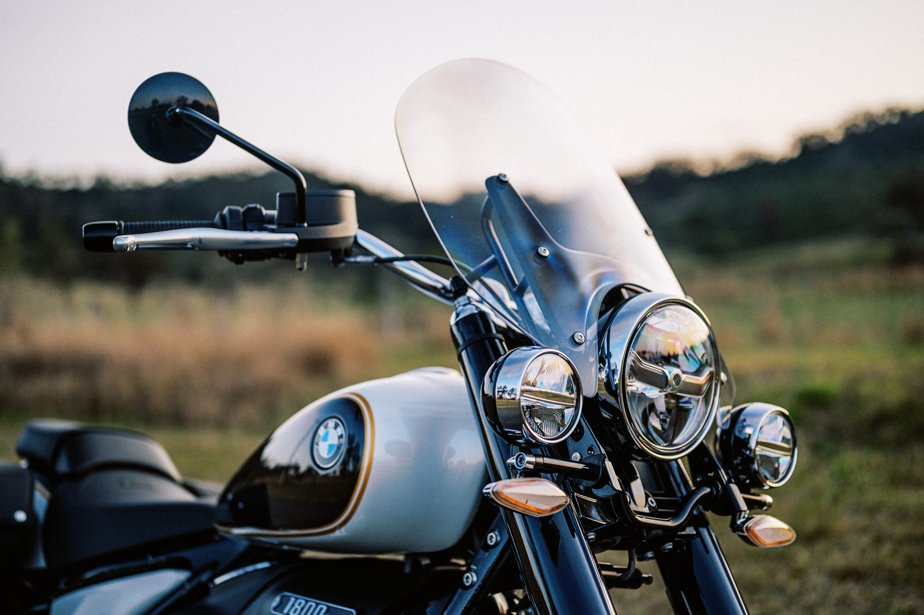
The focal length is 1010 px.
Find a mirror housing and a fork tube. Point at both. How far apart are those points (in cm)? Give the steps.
Mirror housing: at (171, 127), depth ≈ 123.9 cm
Fork tube: at (698, 567), depth ≈ 116.6 cm
Offset across the image ≈ 81.6 cm
Depth offset = 123.9 - 116.6 = 7.3 cm
Straight-line distance = √(offset across the image² + depth offset²) = √(81.6² + 7.3²) = 81.9 cm
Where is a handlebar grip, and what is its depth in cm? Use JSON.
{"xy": [117, 228], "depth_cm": 121.3}
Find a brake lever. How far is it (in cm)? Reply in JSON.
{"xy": [205, 239], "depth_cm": 119.4}
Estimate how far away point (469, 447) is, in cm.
129.6
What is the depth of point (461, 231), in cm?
127.3
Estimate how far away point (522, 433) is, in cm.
104.8
